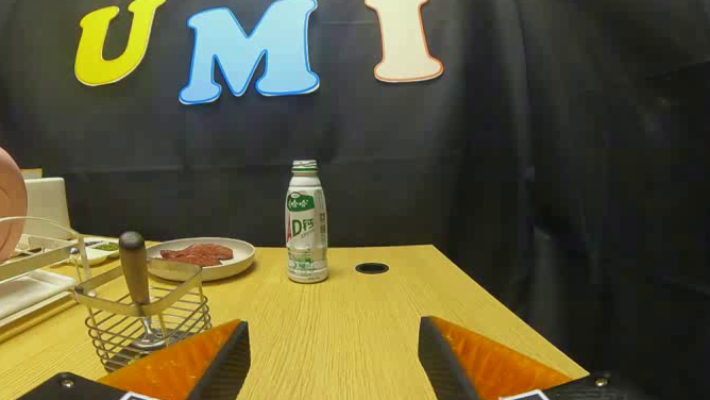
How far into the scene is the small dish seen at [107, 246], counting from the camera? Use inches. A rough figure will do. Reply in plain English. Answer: The depth of the small dish seen at [107, 246] is 23 in.
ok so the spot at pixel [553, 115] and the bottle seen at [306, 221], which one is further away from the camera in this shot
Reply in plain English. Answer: Checking the spot at pixel [553, 115] against the bottle seen at [306, 221], the farther from the camera turns out to be the spot at pixel [553, 115].
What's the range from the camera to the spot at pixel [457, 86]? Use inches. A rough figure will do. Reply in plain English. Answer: The z-distance from the camera to the spot at pixel [457, 86] is 30 in.
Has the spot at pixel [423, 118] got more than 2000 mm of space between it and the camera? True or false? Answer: False.
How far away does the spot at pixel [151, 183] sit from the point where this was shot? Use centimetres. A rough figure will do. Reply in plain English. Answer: Measured from the camera, the spot at pixel [151, 183] is 75 cm away.
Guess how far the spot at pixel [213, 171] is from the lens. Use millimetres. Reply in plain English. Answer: From the viewpoint of this photo, the spot at pixel [213, 171] is 767 mm away.
